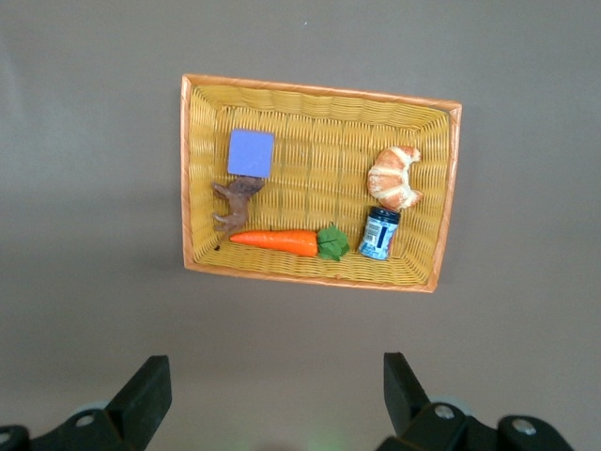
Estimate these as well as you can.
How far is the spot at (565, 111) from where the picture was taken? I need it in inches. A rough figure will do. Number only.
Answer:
22
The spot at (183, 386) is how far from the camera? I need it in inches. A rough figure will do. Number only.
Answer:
26
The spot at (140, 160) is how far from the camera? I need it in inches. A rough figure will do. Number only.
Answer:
23
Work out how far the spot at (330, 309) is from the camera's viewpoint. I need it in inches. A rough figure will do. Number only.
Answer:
25
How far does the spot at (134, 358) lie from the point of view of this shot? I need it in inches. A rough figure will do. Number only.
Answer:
26
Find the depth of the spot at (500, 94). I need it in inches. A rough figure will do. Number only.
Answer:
22
